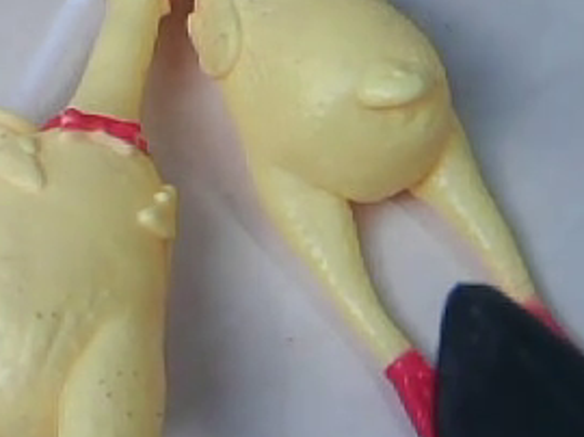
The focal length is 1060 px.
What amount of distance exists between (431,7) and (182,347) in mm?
211

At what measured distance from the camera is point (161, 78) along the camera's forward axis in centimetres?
47.6

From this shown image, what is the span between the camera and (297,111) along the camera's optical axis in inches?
15.83

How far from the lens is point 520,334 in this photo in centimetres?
10.9

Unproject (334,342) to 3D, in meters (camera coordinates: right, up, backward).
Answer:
(0.015, -0.046, -0.420)

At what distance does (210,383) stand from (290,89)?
0.113 m

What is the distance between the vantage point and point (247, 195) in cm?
45.0

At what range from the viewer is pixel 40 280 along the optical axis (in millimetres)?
336

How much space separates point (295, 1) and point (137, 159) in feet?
0.302

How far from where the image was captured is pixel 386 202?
0.455 meters

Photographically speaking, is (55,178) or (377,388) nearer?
(55,178)

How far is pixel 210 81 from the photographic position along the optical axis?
1.568ft

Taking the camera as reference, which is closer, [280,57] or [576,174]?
[280,57]

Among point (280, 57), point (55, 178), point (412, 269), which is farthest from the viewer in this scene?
point (412, 269)

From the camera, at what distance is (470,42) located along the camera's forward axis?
1.659ft

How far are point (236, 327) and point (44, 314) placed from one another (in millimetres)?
106

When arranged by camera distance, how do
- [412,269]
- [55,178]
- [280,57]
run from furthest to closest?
[412,269]
[280,57]
[55,178]

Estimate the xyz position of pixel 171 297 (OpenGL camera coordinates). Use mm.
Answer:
(-47, -31, -421)

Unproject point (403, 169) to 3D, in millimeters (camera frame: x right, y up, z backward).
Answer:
(42, 19, -418)

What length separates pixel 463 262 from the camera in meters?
0.445

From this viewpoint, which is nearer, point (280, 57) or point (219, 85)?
point (280, 57)

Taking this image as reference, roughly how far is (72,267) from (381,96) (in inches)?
5.05

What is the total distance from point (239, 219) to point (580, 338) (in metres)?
0.136
